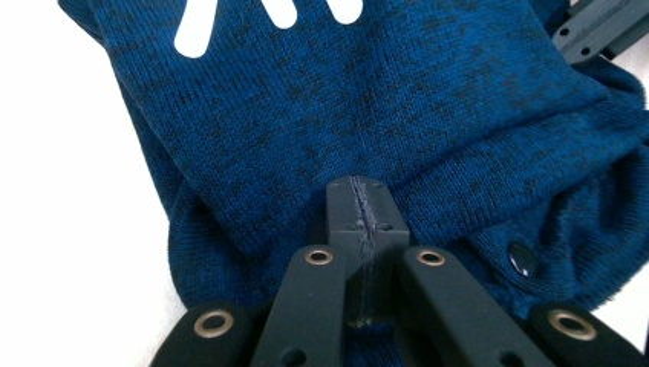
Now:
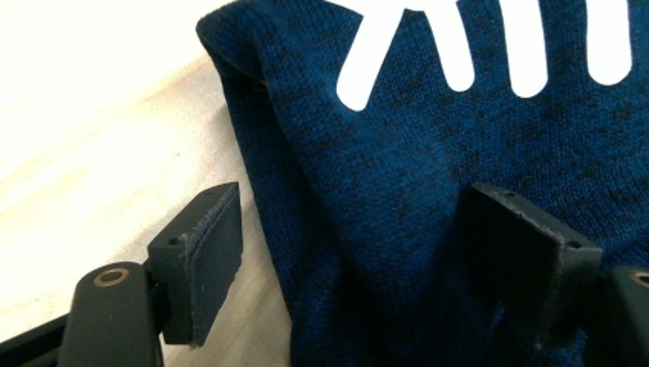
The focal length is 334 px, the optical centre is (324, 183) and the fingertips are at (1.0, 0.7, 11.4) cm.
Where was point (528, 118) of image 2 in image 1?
[357, 41]
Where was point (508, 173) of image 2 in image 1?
[355, 94]
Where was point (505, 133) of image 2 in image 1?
[344, 59]
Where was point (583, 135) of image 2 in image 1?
[427, 56]
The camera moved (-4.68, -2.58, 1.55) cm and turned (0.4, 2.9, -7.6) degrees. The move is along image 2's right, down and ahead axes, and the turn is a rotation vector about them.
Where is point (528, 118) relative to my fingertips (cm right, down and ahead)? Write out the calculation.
Match in image 1: (357, 41)
Lens distortion: small
With the camera's turn undone = (357, 41) rotated by (-0.4, -2.9, 7.6) degrees = (358, 49)
Disparity in x = 358 - 528 = -170 px
Pixels from centre = 358 - 324 = 34 px
Depth = (focal length * move right - pixels from centre * move ahead) / disparity = (334 * (-4.68) - 34 * 1.55) / (-170) = (-1563.12 - 52.7) / (-170) = -1615.82 / (-170) = 9.5 cm
Right of the camera = (x - centre x) * depth / focal length = (528 - 324) * 9.5 / 334 = 5.8 cm
Down from the camera = (y - centre y) * depth / focal length = (118 - 183) * 9.5 / 334 = -1.8 cm
From the fingertips = (right, down, depth) - fingertips = (5.8, -1.8, 9.5) - (1.0, 0.7, 11.4) = (4.8, -2.5, -1.9) cm
Between the fingers? no
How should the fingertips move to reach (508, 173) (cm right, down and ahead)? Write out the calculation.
Match in image 1: (355, 94)
Lens distortion: small
With the camera's turn undone = (355, 94) rotated by (-0.4, -2.9, 7.6) degrees = (349, 101)
Disparity in x = 349 - 508 = -159 px
Pixels from centre = 349 - 324 = 25 px
Depth = (focal length * move right - pixels from centre * move ahead) / disparity = (334 * (-4.68) - 25 * 1.55) / (-159) = (-1563.12 - 38.75) / (-159) = -1601.87 / (-159) = 10.1 cm
Right of the camera = (x - centre x) * depth / focal length = (508 - 324) * 10.1 / 334 = 5.6 cm
Down from the camera = (y - centre y) * depth / focal length = (173 - 183) * 10.1 / 334 = -0.3 cm
From the fingertips = (right, down, depth) - fingertips = (5.6, -0.3, 10.1) - (1.0, 0.7, 11.4) = (4.6, -1.0, -1.3) cm
Between the fingers? maybe
